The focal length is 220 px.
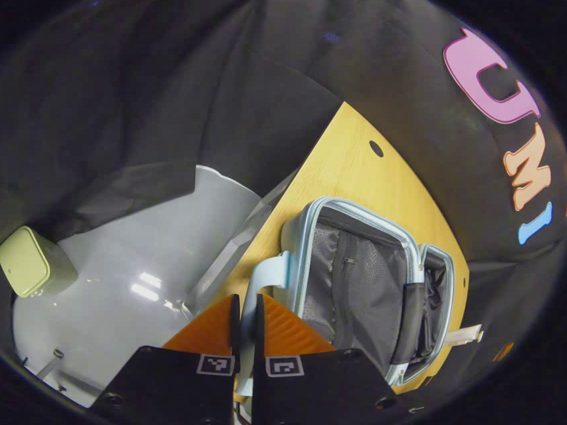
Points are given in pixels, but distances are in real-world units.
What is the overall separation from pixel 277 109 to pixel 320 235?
0.568 m

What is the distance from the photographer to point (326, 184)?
1.036 ft

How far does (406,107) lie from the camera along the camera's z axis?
1.469 ft

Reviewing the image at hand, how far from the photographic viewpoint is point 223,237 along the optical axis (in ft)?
2.810

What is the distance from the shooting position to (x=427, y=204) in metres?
0.587

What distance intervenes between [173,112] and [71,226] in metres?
0.557

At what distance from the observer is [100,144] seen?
1.104 ft

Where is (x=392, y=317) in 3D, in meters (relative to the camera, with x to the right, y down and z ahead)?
(0.149, 0.153, 0.222)

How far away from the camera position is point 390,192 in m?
0.444

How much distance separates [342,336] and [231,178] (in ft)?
3.001

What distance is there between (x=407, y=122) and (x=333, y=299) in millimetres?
573

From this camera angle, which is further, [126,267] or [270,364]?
[126,267]

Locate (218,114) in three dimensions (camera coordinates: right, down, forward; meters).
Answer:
(-0.210, -0.381, 0.633)

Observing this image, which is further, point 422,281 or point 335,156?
point 335,156

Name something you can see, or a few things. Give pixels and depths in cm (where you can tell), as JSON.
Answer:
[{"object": "wooden table", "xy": [360, 175], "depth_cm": 38.9}, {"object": "pale green box", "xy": [26, 270]}, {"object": "pale blue strap", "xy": [253, 290], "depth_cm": 14.1}, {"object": "suitcase", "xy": [360, 282], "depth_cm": 22.2}, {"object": "grey floor", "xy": [120, 282], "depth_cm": 53.5}]

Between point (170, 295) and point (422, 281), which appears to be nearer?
point (422, 281)

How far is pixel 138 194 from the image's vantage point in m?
0.625

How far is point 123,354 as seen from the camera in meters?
0.407
